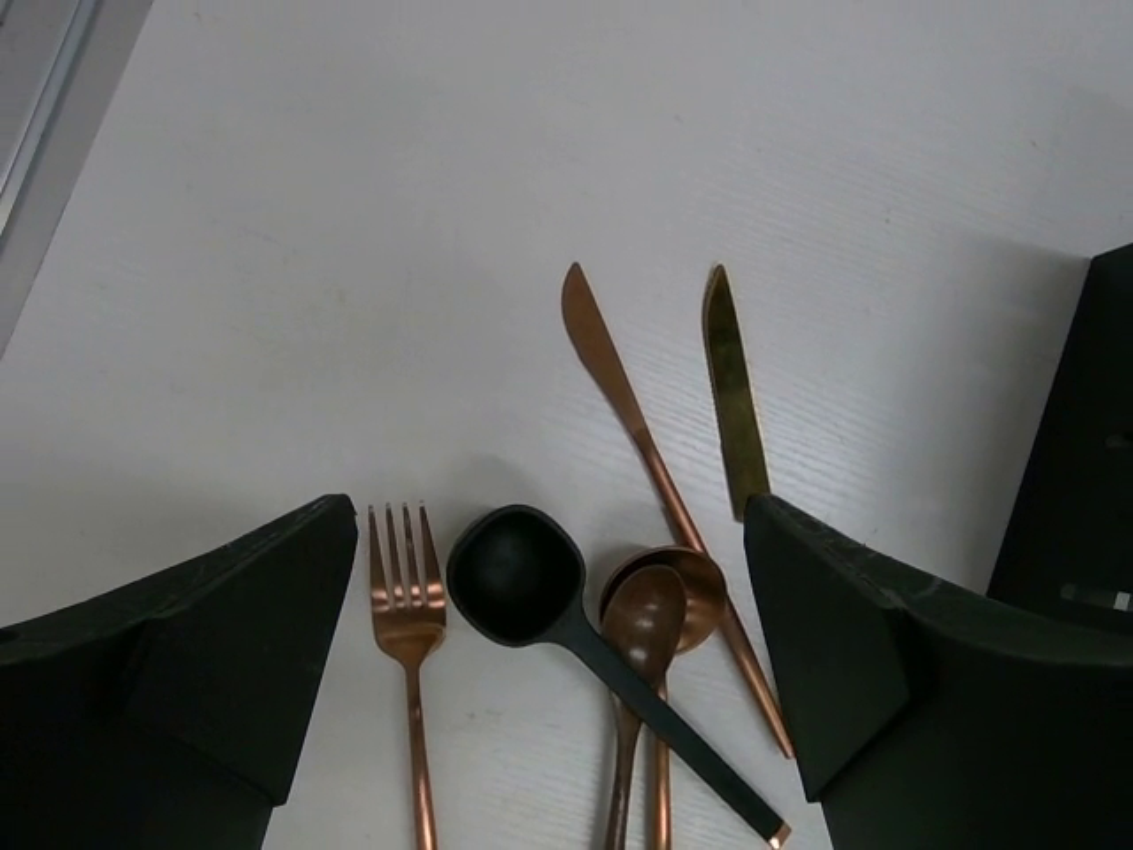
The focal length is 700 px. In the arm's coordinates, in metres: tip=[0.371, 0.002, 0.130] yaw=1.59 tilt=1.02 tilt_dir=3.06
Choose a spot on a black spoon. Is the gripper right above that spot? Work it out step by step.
Black spoon: pixel (517, 571)
Going straight down, the gripper lands at: (513, 512)
Gap right in the image ≈ 0.003 m
Gap up in the image ≈ -0.021 m
Image right, in the arm's axes = (cos(yaw), sin(yaw)) = (cos(1.59), sin(1.59)) = (-0.019, 1.000)
Image up, in the arm's axes = (-sin(yaw), cos(yaw)) = (-1.000, -0.019)
Move = gap right × image right + gap up × image up = 0.003 × (-0.019, 1.000) + (-0.021) × (-1.000, -0.019) = (0.021, 0.003) m
Goal = tip + move = (0.371, 0.002) + (0.021, 0.003) = (0.392, 0.005) m
Length of the move = √(0.021² + 0.003²) = 0.021 m
Lined up (within 0.02 m)? 0.021 ≥ 0.02, so no
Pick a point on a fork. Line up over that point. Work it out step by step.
Fork: pixel (408, 611)
Going straight down, the gripper lands at: (513, 512)
Gap right in the image ≈ -0.037 m
Gap up in the image ≈ -0.036 m
Image right, in the arm's axes = (cos(yaw), sin(yaw)) = (cos(1.59), sin(1.59)) = (-0.019, 1.000)
Image up, in the arm's axes = (-sin(yaw), cos(yaw)) = (-1.000, -0.019)
Move = gap right × image right + gap up × image up = -0.037 × (-0.019, 1.000) + (-0.036) × (-1.000, -0.019) = (0.037, -0.036) m
Goal = tip + move = (0.371, 0.002) + (0.037, -0.036) = (0.408, -0.034) m
Length of the move = √(0.037² + (-0.036)²) = 0.052 m
Lined up to begin with (within 0.02 m)? 0.052 ≥ 0.02, so no
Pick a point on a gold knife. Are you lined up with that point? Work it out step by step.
Gold knife: pixel (740, 443)
Going straight down, the gripper lands at: (513, 512)
Gap right in the image ≈ 0.094 m
Gap up in the image ≈ 0.027 m
Image right, in the arm's axes = (cos(yaw), sin(yaw)) = (cos(1.59), sin(1.59)) = (-0.019, 1.000)
Image up, in the arm's axes = (-sin(yaw), cos(yaw)) = (-1.000, -0.019)
Move = gap right × image right + gap up × image up = 0.094 × (-0.019, 1.000) + 0.027 × (-1.000, -0.019) = (-0.029, 0.093) m
Goal = tip + move = (0.371, 0.002) + (-0.029, 0.093) = (0.342, 0.095) m
Length of the move = √((-0.029)² + 0.093²) = 0.097 m
Lined up (within 0.02 m)? 0.097 ≥ 0.02, so no
